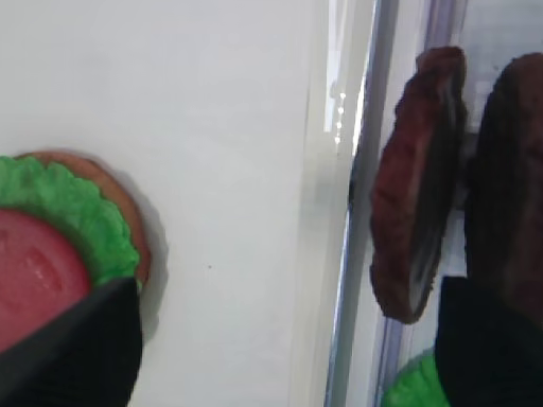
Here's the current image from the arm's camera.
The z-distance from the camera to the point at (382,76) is 220 millimetres.
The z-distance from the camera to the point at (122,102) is 245 millimetres.
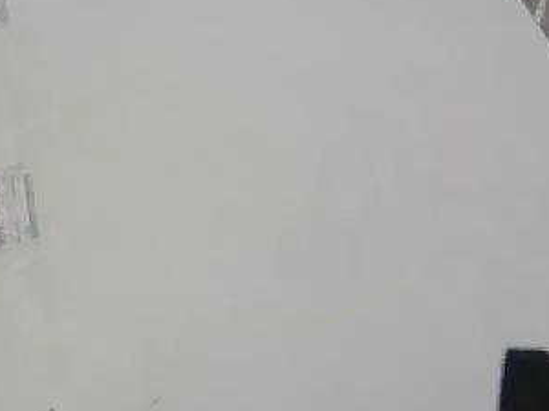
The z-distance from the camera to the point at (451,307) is 373 millimetres.
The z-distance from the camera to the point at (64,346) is 355 millimetres.
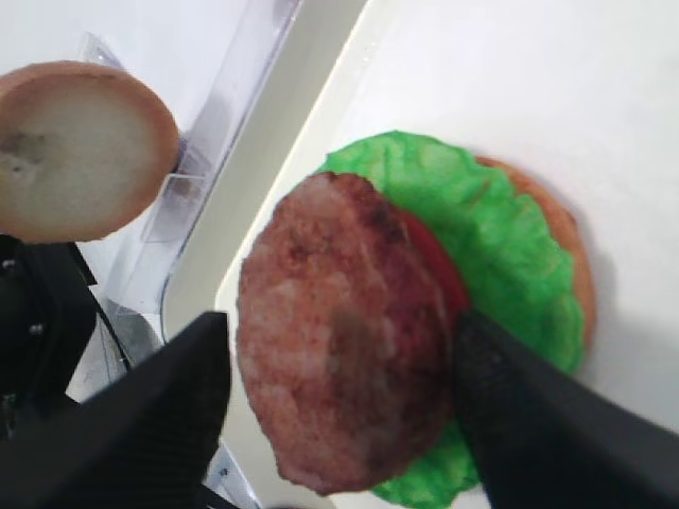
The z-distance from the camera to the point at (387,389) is 114 millimetres.
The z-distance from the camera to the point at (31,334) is 371 millimetres.
